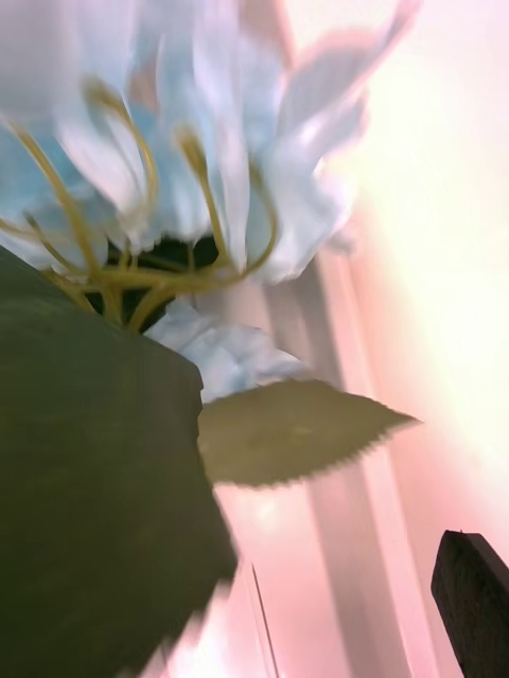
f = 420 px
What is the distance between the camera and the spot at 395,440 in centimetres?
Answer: 21.5cm
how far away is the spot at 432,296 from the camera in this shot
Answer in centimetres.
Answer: 21.9cm
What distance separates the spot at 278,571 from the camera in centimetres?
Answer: 20.7cm
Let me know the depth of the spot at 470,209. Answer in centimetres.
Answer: 22.2cm
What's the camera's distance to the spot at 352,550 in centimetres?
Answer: 21.0cm
